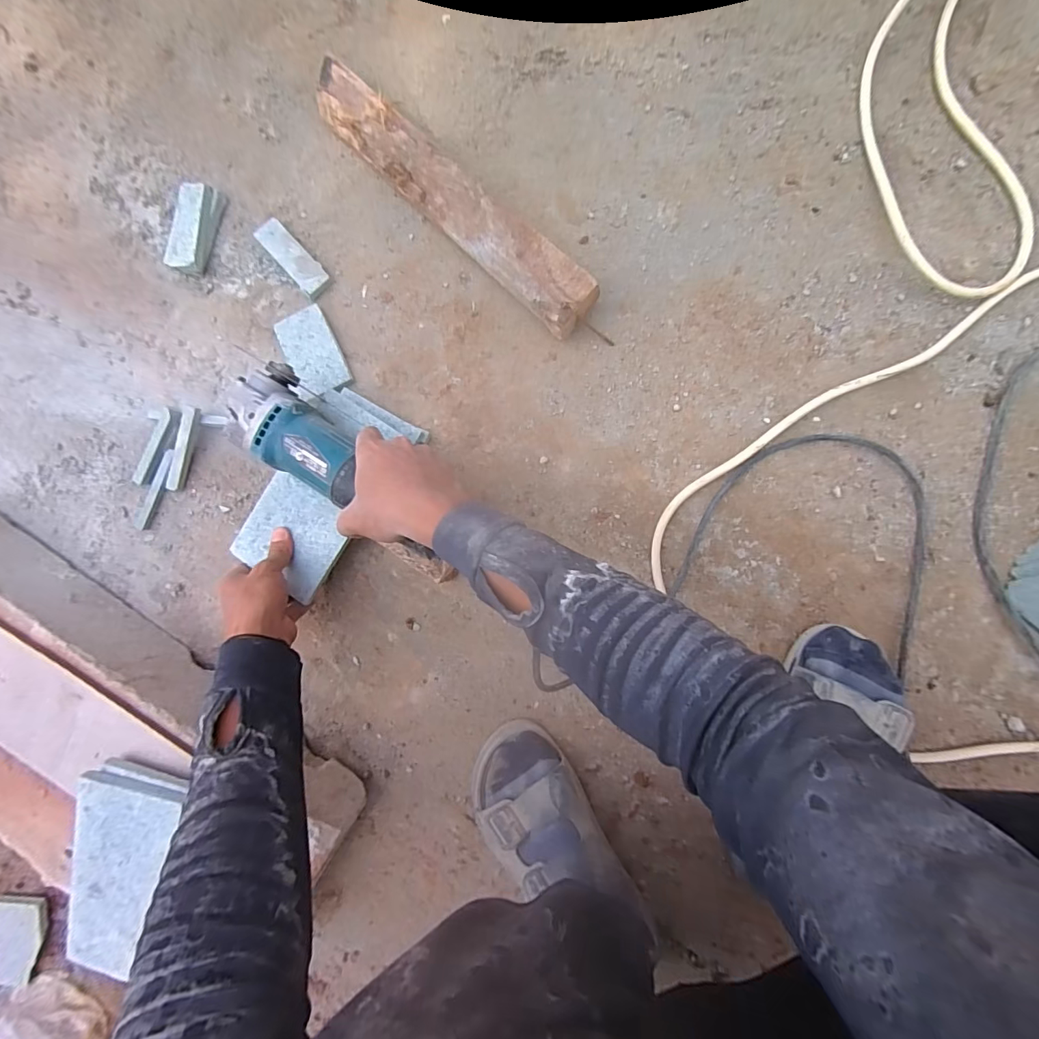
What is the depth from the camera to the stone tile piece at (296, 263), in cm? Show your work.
Edge pixels: (260, 225), (323, 291)
True span across the line of sight ≈ 10.4 cm
Apparent span = √((323 - 260)² + (291 - 225)²) = 91 px
Focal length ≈ 470 px
Distance from the camera = focal length · true span / apparent span = 470 · 10.4 / 91 = 53.7 cm
